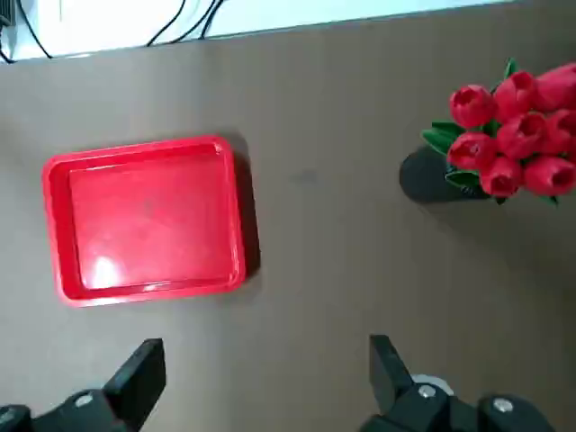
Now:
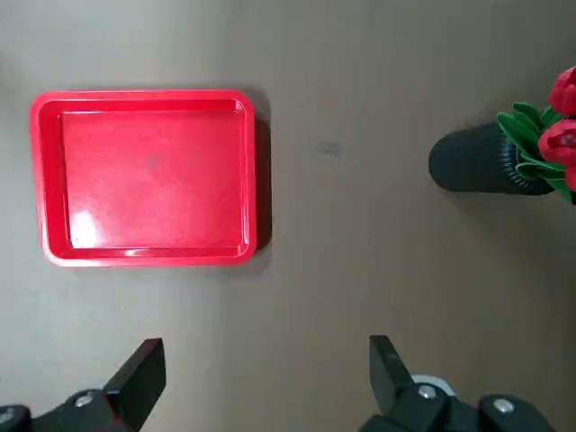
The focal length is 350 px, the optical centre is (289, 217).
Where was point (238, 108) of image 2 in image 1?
[218, 150]
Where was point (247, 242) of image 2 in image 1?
[237, 270]
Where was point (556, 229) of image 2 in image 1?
[534, 228]
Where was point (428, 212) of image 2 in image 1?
[406, 225]
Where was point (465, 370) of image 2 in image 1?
[465, 377]
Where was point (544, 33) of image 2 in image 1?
[489, 51]
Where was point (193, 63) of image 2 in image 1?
[176, 116]
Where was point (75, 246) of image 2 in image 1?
[86, 287]
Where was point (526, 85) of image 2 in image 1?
hidden
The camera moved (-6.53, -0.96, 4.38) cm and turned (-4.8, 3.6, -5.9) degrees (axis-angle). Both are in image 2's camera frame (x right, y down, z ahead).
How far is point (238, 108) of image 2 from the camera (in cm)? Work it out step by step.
Same point in image 1: (218, 150)
Lens distortion: small
Corrected for the turn = (218, 150) rotated by (4.8, -3.6, 5.9) degrees = (202, 109)
Parallax in x = 202 - 238 = -36 px
Pixels from centre = 202 - 289 = -87 px
Depth = (focal length × move right - pixels from centre × move ahead) / parallax = (350 × (-6.53) - (-87) × 4.38) / (-36) = (-2285.5 - (-381.06)) / (-36) = -1904.44 / (-36) = 52.9 cm
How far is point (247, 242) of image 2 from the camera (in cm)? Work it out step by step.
Same point in image 1: (237, 270)
Lens distortion: small
Corrected for the turn = (237, 270) rotated by (4.8, -3.6, 5.9) degrees = (211, 234)
Parallax in x = 211 - 247 = -36 px
Pixels from centre = 211 - 289 = -78 px
Depth = (focal length × move right - pixels from centre × move ahead) / parallax = (350 × (-6.53) - (-78) × 4.38) / (-36) = (-2285.5 - (-341.64)) / (-36) = -1943.86 / (-36) = 54.0 cm
